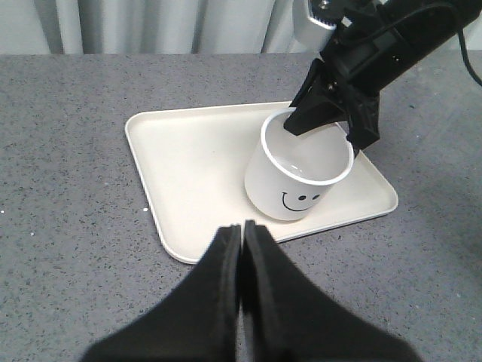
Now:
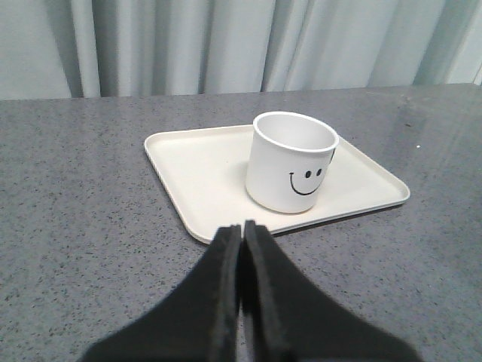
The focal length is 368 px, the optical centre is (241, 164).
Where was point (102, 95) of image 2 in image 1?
[85, 51]
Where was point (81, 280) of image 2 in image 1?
[48, 300]
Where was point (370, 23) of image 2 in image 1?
out of view
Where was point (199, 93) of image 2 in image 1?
[193, 51]
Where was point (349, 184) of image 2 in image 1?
[338, 185]
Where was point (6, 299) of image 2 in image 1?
out of view
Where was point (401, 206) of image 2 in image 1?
[386, 215]
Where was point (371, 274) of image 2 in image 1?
[342, 299]
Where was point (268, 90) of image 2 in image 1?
[270, 50]
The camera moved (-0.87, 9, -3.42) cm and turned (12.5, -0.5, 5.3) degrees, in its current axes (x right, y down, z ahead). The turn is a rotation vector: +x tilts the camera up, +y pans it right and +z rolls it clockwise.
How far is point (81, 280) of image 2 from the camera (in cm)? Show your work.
Same point in image 1: (48, 300)
Lens distortion: small
Without the rotation = (48, 300) rotated by (-12.5, 0.5, -5.3) degrees = (48, 420)
Parallax in y = 420 - 280 = 140 px
Pixels from centre = 420 - 164 = 256 px
Depth = (focal length * move down - pixels from centre * move ahead) / parallax = (368 * 9 - 256 * (-3.42)) / 140 = (3312 - (-875.52)) / 140 = 4187.52 / 140 = 29.9 cm
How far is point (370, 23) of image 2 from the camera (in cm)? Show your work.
Same point in image 1: out of view, so can't triangulate
Depth ≈ 79.3 cm
